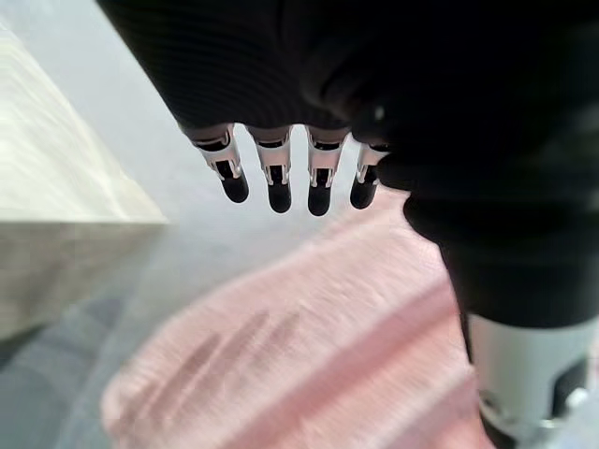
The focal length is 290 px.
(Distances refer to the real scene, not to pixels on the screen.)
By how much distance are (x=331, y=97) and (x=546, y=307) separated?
0.069 metres

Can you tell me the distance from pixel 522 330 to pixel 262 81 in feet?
0.297

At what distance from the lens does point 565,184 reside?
0.053 m

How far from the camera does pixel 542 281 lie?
0.214 ft

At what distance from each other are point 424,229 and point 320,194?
10.7 centimetres

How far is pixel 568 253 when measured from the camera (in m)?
0.060

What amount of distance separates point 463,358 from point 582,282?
207mm

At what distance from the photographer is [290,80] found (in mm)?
70

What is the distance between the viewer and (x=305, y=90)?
0.070m

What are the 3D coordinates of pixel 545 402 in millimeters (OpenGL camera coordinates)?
(70, -47, -86)

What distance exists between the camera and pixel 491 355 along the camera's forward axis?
0.284ft

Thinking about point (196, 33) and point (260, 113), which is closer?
point (196, 33)

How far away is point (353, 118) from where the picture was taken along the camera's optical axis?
0.068 meters

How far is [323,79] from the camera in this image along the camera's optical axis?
0.062 m

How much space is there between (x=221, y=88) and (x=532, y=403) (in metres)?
0.126

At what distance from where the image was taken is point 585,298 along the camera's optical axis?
0.066m

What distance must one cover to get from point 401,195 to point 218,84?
9.74 inches

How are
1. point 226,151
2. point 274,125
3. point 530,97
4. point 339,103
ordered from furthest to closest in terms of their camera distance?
point 226,151, point 274,125, point 339,103, point 530,97

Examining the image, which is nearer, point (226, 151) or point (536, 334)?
point (536, 334)

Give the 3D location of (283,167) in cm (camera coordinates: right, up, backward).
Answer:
(-1.3, 4.0, -16.0)

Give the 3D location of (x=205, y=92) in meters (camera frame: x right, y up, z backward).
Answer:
(-0.027, 0.040, -0.079)

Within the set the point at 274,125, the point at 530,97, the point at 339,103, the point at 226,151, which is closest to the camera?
the point at 530,97

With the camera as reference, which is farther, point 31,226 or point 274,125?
point 31,226
